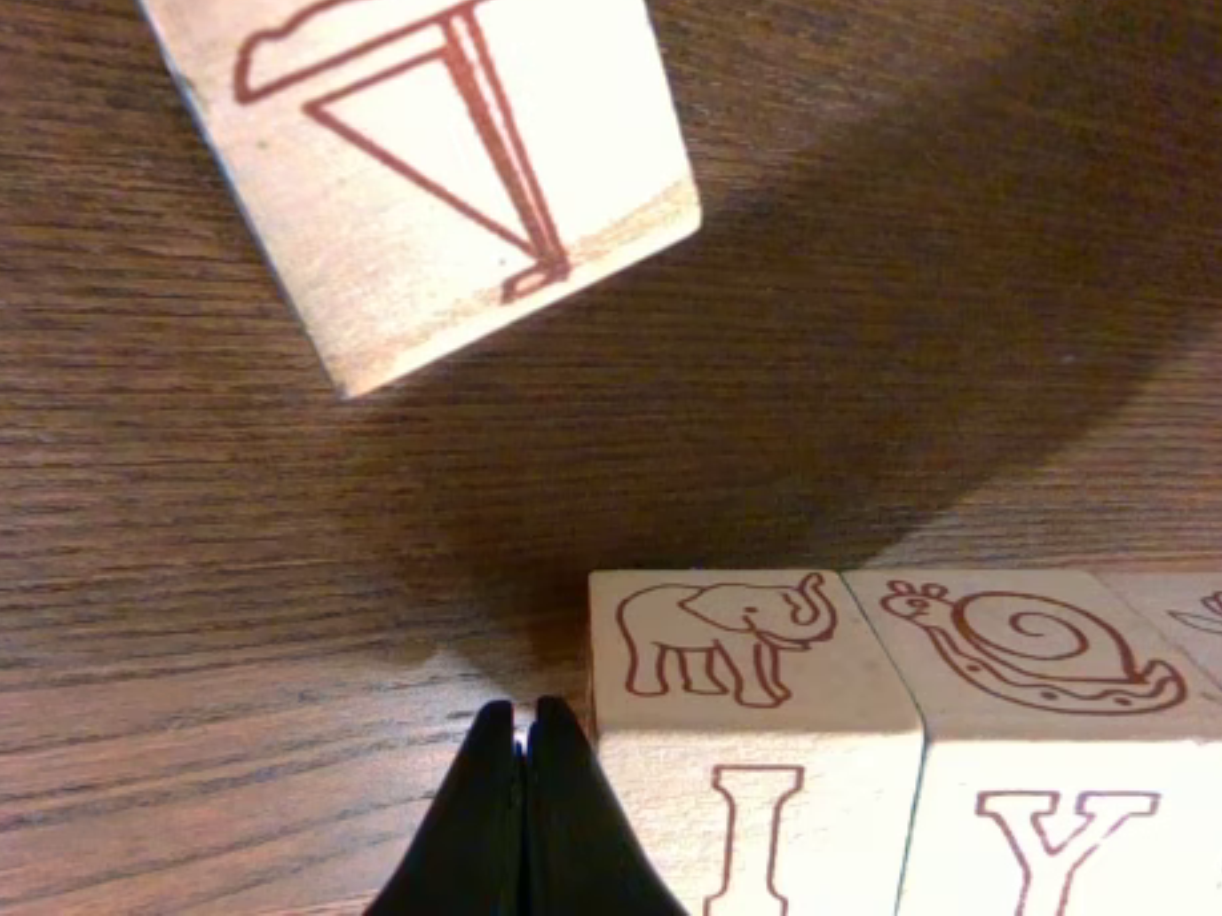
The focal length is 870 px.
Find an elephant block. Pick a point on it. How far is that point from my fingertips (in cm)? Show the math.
Where the fingertips would meet: at (526, 744), depth ≈ 9.5 cm
Elephant block: at (746, 733), depth ≈ 8.0 cm
Forward = object depth - fingertip depth = 8.0 - 9.5 = -1.5 cm
Right of the fingertips ≈ 2.1 cm
Down from the fingertips ≈ -0.6 cm
Straight-line distance = √(forward² + right² + down²) = √((-1.5)² + 2.1² + (-0.6)²) = 2.6 cm
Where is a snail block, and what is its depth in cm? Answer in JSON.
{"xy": [1026, 733], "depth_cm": 7.9}
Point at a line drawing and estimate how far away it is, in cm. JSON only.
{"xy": [413, 155], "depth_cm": 5.6}
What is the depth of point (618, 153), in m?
0.061
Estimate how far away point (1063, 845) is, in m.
0.083
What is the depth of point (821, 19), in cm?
9.6
